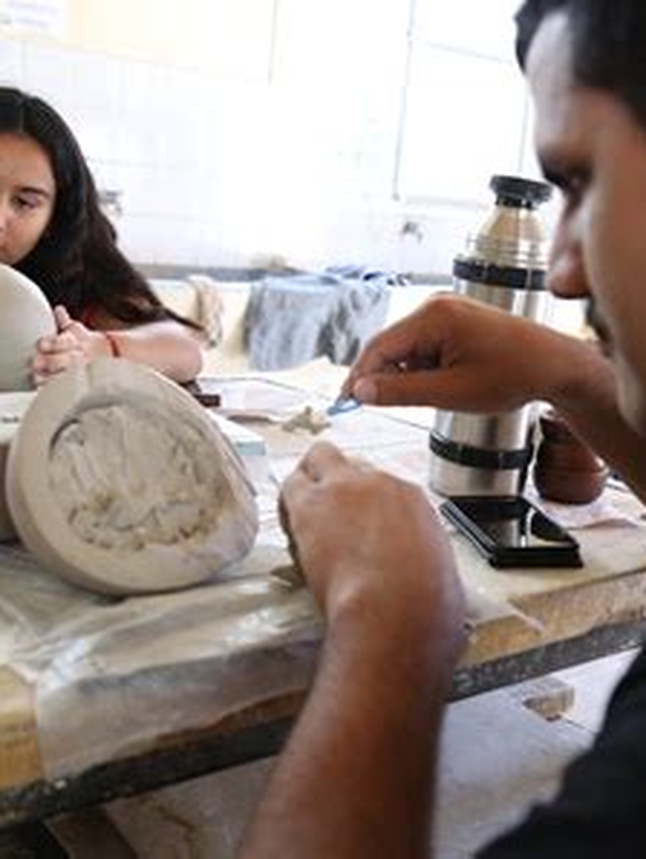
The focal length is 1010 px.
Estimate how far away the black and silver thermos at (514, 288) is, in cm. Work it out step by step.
Opposite edges: (518, 175), (474, 497)
Physical size parallel to the image plane ≈ 32.1 cm
Size in the image = sqrt((518 - 474)^2 + (497 - 175)^2) = 325 px
Depth = focal length * physical size / size in the image = 1010 * 32.1 / 325 = 99.8 cm
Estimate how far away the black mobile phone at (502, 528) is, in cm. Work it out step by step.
Opposite edges: (443, 498), (581, 565)
Physical size parallel to the image plane ≈ 13.1 cm
Size in the image = sqrt((581 - 443)^2 + (565 - 498)^2) = 153 px
Depth = focal length * physical size / size in the image = 1010 * 13.1 / 153 = 86.5 cm
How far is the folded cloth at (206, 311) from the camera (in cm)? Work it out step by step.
Opposite edges: (203, 275), (214, 348)
Physical size parallel to the image plane ≈ 21.4 cm
Size in the image = sqrt((214 - 203)^2 + (348 - 275)^2) = 74 px
Depth = focal length * physical size / size in the image = 1010 * 21.4 / 74 = 292.1 cm
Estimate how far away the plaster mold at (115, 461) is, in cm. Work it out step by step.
Opposite edges: (5, 484), (253, 486)
Physical size parallel to the image plane ≈ 17.3 cm
Size in the image = sqrt((253 - 5)^2 + (486 - 484)^2) = 248 px
Depth = focal length * physical size / size in the image = 1010 * 17.3 / 248 = 70.5 cm
